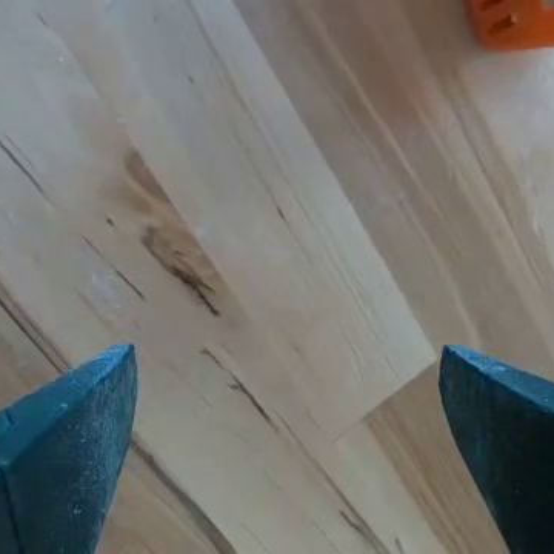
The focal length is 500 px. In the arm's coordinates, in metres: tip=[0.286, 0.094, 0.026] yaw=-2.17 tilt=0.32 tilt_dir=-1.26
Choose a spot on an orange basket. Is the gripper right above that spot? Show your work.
Orange basket: at (519, 23)
Where the gripper would land: (256, 328)
Gap right in the image ≈ 0.068 m
Gap up in the image ≈ 0.085 m
Image right, in the arm's axes = (cos(yaw), sin(yaw)) = (cos(-2.17), sin(-2.17)) = (-0.564, -0.826)
Image up, in the arm's axes = (-sin(yaw), cos(yaw)) = (0.826, -0.564)
Move = gap right · image right + gap up · image up = 0.068 · (-0.564, -0.826) + 0.085 · (0.826, -0.564) = (0.032, -0.104) m
New position = tip + move = (0.286, 0.094) + (0.032, -0.104) = (0.318, -0.010) m
Length of the move = √(0.032² + (-0.104)²) = 0.109 m
Lined up (within 0.02 m)? 0.109 ≥ 0.02, so no
